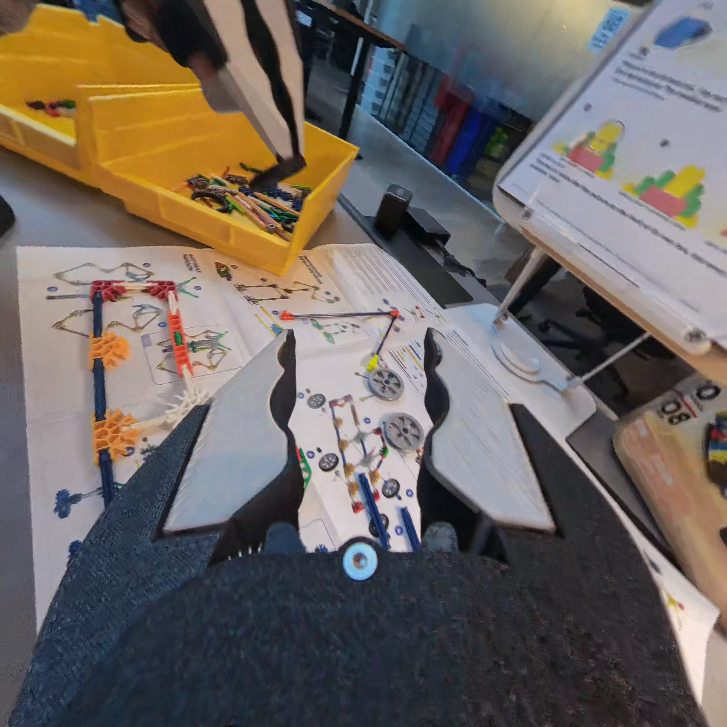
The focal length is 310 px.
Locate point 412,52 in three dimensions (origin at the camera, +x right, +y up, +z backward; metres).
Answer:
(0.694, 4.435, -4.361)

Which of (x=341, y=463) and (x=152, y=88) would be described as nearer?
(x=341, y=463)

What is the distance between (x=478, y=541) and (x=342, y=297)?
0.352m

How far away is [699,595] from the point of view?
0.935 feet

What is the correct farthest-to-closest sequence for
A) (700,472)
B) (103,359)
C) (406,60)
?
(406,60) → (700,472) → (103,359)

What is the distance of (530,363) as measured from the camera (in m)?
0.430

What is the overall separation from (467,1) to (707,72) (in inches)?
208.69

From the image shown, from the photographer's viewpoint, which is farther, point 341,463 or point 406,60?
point 406,60

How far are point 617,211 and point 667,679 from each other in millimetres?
385

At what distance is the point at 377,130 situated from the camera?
15.305 ft

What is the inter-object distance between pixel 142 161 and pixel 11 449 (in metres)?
0.330

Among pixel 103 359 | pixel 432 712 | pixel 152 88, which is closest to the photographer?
pixel 432 712

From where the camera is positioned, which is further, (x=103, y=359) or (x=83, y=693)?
(x=103, y=359)

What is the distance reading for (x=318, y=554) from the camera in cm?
5.3

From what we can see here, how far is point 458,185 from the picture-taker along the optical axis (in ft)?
13.918

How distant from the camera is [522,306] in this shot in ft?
6.639

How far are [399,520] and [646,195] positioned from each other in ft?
1.224

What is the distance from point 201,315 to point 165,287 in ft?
0.143

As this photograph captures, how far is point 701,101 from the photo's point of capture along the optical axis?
27.2 centimetres

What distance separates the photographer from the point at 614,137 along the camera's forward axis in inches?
12.07

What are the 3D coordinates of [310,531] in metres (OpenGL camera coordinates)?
(-0.036, -0.113, -0.207)

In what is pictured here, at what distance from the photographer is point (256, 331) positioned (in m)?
0.303

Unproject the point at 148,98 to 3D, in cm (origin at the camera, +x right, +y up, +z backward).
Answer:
(-23.3, 28.7, -33.2)
